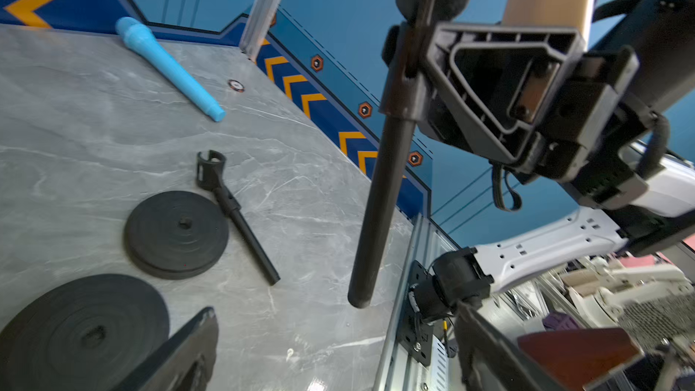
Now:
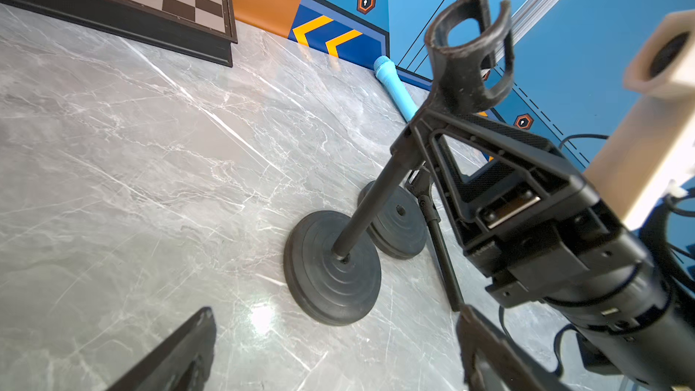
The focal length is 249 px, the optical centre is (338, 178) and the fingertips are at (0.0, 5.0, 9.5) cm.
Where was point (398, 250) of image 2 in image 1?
[189, 270]
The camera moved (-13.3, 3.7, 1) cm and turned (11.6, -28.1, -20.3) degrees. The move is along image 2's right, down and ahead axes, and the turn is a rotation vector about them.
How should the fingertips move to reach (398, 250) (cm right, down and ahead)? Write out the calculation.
Same point in image 1: (189, 270)
Lens distortion: small
Corrected for the turn = (189, 270) rotated by (-11.6, 28.1, 20.3) degrees = (291, 277)
Shift in x = 291 − 398 = -107 px
Pixels from centre = 291 − 338 = -47 px
Depth = (focal length × move right − pixels from centre × move ahead) ÷ shift = (249 × (-13.3) − (-47) × 1) ÷ (-107) = (-3311.7 − (-47)) ÷ (-107) = -3264.7 ÷ (-107) = 30.5 cm
Right of the camera ≈ 7.3 cm
Down from the camera ≈ 8.3 cm
Offset = (right, down, depth) − fingertips = (7.3, 8.3, 30.5) − (0.0, 5.0, 9.5) = (7.3, 3.3, 21.0) cm
Between the fingers? no
